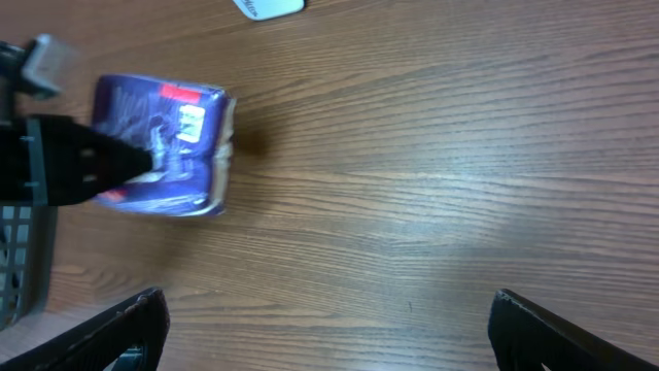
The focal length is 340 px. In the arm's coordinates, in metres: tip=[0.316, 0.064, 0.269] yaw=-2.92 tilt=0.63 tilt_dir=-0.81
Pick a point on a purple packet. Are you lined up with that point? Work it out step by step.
Purple packet: pixel (168, 116)
Going straight down, the gripper lands at: (420, 242)
Offset right in the picture: about -0.212 m
Offset up in the picture: about 0.118 m
Picture right, in the arm's axes = (cos(yaw), sin(yaw)) = (cos(-2.92), sin(-2.92)) = (-0.976, -0.220)
Picture up, in the arm's axes = (-sin(yaw), cos(yaw)) = (0.220, -0.976)
Move = offset right * picture right + offset up * picture up = -0.212 * (-0.976, -0.220) + 0.118 * (0.220, -0.976) = (0.233, -0.069) m
New position = tip + move = (0.316, 0.064) + (0.233, -0.069) = (0.549, -0.005) m
Distance to move = sqrt(0.233^2 + (-0.069)^2) = 0.243 m
Lined up (within 0.02 m)? 0.243 >= 0.02, so no
